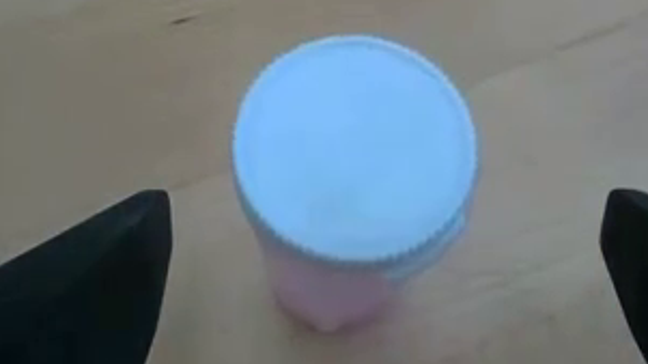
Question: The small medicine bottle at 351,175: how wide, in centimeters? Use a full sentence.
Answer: The estimated width of the small medicine bottle at 351,175 is 2.6 centimeters.

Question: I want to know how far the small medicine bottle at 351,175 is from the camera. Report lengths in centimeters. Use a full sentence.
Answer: The range from the camera to the small medicine bottle at 351,175 is 7.3 centimeters.

